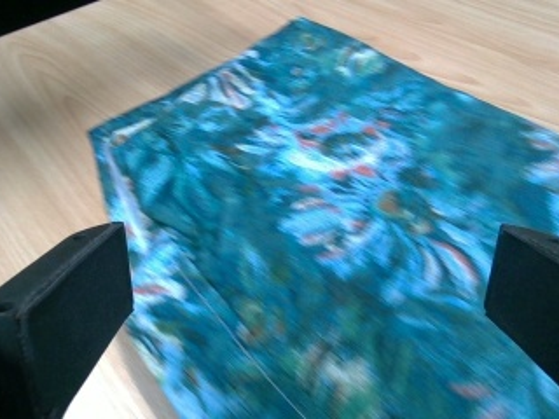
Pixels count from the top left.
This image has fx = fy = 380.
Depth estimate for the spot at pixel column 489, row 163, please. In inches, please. I'd estimate 8.3 inches.
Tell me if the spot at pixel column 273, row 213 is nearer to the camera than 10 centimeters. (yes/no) No
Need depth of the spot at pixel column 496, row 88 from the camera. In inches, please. The spot at pixel column 496, row 88 sits about 10.8 inches away.
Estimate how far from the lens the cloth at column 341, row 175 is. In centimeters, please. Maybe 21.1 centimeters.
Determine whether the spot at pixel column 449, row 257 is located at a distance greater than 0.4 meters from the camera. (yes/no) No
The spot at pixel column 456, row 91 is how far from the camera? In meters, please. 0.244 meters from the camera.
